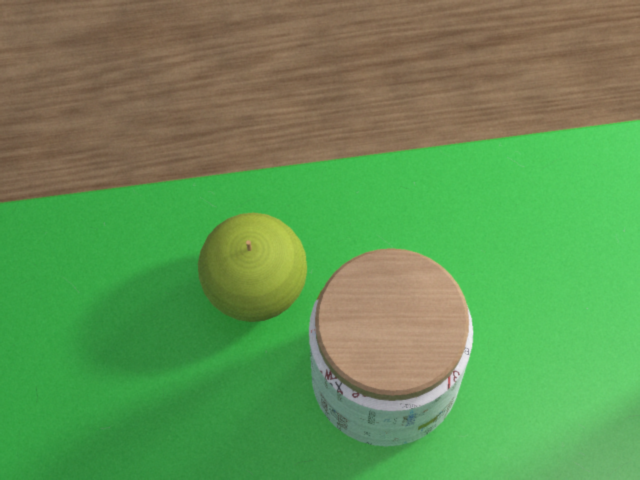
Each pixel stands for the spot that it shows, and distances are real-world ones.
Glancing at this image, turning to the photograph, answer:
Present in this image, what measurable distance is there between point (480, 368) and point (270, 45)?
1.187m

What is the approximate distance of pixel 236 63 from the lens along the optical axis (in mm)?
1898

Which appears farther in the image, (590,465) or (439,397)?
(590,465)

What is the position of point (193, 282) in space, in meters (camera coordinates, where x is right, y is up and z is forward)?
(-0.077, -0.026, 0.809)

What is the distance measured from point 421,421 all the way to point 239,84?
1.214 metres

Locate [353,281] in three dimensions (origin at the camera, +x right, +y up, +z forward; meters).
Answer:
(0.017, -0.022, 0.695)

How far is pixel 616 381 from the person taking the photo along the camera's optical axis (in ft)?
2.570

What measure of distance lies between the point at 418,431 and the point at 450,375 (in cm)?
6.6

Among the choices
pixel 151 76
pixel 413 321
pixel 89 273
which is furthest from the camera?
pixel 151 76

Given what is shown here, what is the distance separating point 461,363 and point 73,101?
1281 mm

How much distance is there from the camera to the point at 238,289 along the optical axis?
29.63 inches

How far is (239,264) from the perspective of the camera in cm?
75.2

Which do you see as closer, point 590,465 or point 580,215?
point 590,465

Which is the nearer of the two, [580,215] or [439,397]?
[439,397]

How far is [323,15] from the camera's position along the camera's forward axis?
192.6 centimetres

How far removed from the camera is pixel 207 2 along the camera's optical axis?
1.936 metres

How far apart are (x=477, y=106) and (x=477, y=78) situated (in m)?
0.044

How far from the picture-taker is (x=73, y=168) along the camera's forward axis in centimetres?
184.0

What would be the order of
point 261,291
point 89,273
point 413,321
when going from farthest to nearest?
1. point 89,273
2. point 261,291
3. point 413,321

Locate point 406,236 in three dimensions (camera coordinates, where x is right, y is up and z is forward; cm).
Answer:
(5.3, 0.2, 81.9)

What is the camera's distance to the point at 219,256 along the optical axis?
2.482ft

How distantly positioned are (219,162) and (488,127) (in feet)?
1.235

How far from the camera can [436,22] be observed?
1919 millimetres
